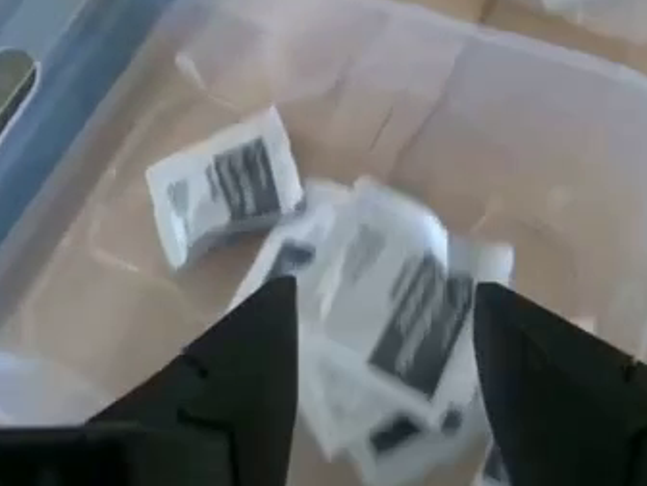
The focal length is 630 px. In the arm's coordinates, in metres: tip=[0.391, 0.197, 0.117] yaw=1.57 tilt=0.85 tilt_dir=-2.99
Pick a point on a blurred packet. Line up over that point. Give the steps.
Blurred packet: at (409, 299)
Where the gripper would land: (416, 382)
Error right in the picture ≈ -0.001 m
Error up in the picture ≈ 0.022 m
Picture right, in the arm's axes = (cos(yaw), sin(yaw)) = (cos(1.57), sin(1.57)) = (0.001, 1.000)
Picture up, in the arm's axes = (-sin(yaw), cos(yaw)) = (-1.000, 0.001)
Move = error right * picture right + error up * picture up = -0.001 * (0.001, 1.000) + 0.022 * (-1.000, 0.001) = (-0.022, -0.001) m
Goal = tip + move = (0.391, 0.197) + (-0.022, -0.001) = (0.369, 0.196) m
Length of the move = sqrt((-0.022)^2 + (-0.001)^2) = 0.022 m
Lined up before moving (within 0.02 m)? 0.022 >= 0.02, so no
